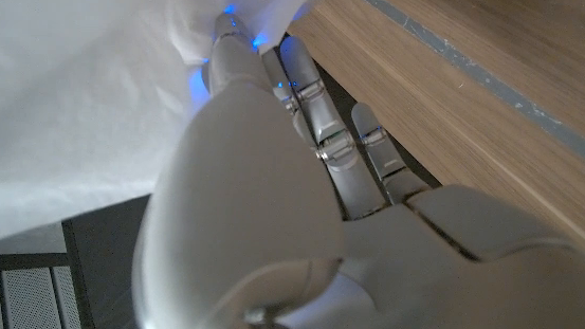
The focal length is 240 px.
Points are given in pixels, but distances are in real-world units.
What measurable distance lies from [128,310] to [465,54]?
31.21 inches

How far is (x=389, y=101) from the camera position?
44.0 cm

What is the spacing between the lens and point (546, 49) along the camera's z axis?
190 millimetres

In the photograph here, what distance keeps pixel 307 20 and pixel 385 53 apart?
0.236m

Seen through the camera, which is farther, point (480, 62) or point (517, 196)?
point (517, 196)

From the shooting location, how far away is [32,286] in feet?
3.790

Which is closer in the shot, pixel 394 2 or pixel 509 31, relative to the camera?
pixel 509 31

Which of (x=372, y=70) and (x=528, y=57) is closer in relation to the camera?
(x=528, y=57)

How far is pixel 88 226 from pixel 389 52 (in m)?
0.884

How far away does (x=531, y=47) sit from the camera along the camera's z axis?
19.8cm

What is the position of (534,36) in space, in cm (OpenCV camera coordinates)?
(20.1, -9.7, 19.2)

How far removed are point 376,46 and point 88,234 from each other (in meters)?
0.868

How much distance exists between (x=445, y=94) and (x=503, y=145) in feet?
0.289

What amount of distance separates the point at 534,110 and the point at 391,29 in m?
0.185

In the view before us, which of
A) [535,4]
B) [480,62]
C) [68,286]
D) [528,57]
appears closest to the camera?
[535,4]

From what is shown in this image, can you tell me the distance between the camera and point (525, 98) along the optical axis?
0.752 ft

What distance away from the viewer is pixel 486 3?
20.7 centimetres

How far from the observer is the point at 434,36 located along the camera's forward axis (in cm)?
27.3

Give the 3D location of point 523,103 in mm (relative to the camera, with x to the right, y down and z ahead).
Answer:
(233, -57, 233)

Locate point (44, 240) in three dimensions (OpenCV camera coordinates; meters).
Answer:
(-1.278, 0.363, 1.239)

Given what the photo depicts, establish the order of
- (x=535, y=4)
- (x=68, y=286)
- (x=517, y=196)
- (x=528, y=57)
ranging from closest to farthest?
(x=535, y=4)
(x=528, y=57)
(x=517, y=196)
(x=68, y=286)

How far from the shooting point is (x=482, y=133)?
301 millimetres

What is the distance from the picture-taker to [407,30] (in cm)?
30.0
